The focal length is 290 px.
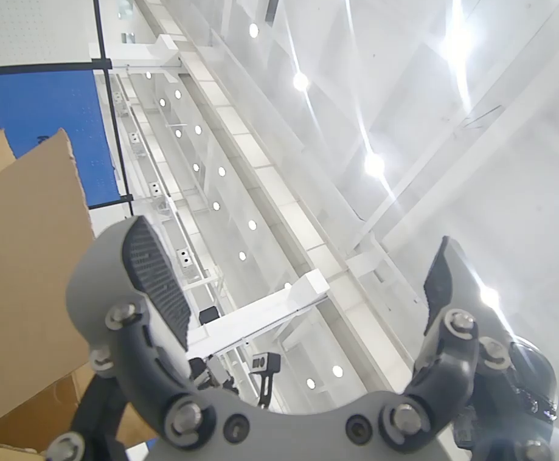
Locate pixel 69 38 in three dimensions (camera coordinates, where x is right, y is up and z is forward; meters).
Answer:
(-1.319, 1.198, 1.782)

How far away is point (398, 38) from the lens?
2.676m

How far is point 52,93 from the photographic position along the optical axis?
77.38 inches

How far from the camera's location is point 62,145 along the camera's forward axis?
287mm

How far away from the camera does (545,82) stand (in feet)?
6.222

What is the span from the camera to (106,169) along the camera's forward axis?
256.2 centimetres

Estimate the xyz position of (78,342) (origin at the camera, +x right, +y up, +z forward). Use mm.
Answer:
(-139, -77, 204)

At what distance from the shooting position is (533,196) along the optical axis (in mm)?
2206

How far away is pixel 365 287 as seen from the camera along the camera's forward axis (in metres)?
4.180

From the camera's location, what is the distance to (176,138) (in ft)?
23.412

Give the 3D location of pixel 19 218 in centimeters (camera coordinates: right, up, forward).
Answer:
(-22.8, 1.0, 25.8)

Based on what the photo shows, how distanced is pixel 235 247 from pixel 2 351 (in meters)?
6.338

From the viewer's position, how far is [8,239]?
252mm

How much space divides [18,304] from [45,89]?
2.406 m

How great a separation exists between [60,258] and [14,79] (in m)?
2.413
